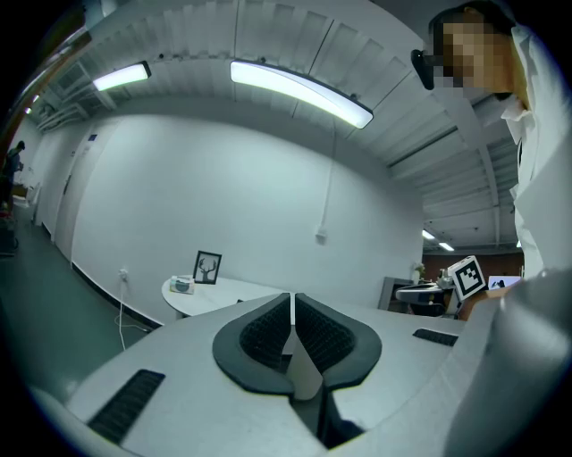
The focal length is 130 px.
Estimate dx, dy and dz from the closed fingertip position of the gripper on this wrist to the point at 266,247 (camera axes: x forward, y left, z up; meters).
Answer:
(1.028, 0.199, -0.117)

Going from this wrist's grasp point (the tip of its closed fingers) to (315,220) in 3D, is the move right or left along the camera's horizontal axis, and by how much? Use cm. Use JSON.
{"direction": "right", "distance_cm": 24.9}

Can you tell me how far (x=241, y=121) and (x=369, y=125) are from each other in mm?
1463

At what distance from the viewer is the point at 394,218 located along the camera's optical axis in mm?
1583

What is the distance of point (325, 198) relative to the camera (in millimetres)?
1337

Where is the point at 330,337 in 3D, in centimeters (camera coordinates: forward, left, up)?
(6.4, -2.4, -6.5)

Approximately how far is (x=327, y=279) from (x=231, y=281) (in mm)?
864

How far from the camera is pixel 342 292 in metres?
1.259

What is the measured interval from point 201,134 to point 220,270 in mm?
1387

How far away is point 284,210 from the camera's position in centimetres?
121.8

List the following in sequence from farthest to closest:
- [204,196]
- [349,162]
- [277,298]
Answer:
[349,162] → [204,196] → [277,298]

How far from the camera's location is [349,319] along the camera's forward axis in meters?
0.063

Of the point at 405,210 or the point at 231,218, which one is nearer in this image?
the point at 231,218

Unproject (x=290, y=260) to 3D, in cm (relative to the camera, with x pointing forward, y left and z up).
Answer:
(117.6, -1.5, -28.7)

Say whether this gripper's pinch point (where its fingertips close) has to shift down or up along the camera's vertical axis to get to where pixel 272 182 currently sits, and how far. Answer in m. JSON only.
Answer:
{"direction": "up", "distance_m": 0.479}

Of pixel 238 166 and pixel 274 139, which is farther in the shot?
pixel 274 139

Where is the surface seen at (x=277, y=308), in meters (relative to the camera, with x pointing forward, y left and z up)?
(0.085, 0.008, -0.056)

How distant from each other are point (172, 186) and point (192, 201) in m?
0.284

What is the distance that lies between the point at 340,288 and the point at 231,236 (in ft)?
3.778

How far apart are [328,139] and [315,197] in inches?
32.99

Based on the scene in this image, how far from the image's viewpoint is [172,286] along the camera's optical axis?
1.631ft

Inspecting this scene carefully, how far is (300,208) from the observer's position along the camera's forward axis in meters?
1.258

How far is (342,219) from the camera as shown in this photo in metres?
1.357

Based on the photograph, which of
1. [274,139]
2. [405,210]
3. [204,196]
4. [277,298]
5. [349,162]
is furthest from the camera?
[405,210]

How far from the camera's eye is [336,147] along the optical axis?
1.476 m

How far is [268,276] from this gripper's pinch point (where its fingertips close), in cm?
108.0
